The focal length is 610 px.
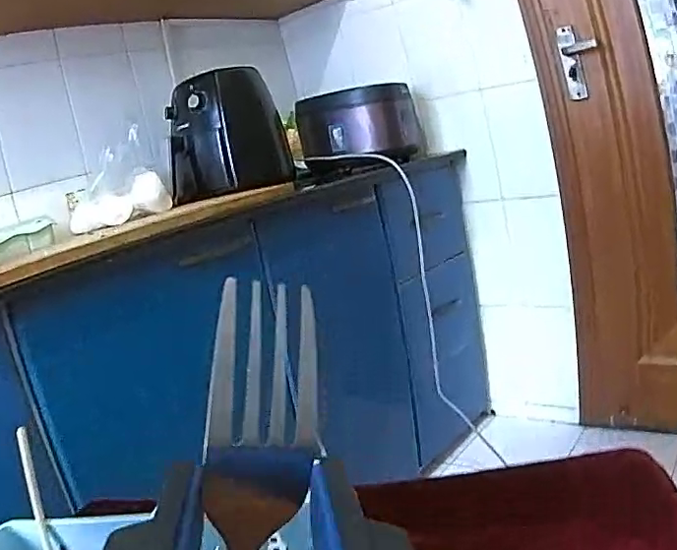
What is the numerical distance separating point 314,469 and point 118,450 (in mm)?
800

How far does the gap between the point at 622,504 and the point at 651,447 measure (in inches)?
46.05

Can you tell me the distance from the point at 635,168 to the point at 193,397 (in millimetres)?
1113

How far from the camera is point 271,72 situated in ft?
5.87

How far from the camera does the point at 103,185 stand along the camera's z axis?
1135 millimetres

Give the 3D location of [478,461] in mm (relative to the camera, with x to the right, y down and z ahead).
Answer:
(380, 484, 1513)

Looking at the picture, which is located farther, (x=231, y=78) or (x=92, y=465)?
(x=231, y=78)

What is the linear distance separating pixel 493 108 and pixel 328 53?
55.6 cm

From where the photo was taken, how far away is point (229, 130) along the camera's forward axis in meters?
1.23

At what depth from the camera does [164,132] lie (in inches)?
50.64

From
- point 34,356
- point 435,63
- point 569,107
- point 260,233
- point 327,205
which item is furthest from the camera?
point 435,63

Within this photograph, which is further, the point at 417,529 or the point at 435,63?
the point at 435,63

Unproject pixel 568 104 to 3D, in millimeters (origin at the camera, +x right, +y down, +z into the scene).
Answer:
(566, -416, 1358)

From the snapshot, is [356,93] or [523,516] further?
[356,93]

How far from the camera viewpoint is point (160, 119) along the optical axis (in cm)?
129.7

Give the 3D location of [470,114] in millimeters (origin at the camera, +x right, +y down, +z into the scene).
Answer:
(362, -431, 1561)

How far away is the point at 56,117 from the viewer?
125.9 cm

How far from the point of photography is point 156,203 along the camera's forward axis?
113.9cm

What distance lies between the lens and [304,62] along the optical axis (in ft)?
5.99

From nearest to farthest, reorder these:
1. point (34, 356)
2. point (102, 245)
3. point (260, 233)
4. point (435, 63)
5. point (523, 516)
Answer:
point (523, 516), point (34, 356), point (102, 245), point (260, 233), point (435, 63)

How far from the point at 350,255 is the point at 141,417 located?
0.57m

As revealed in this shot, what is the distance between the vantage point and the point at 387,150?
1481 mm

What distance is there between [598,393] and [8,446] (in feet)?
4.62
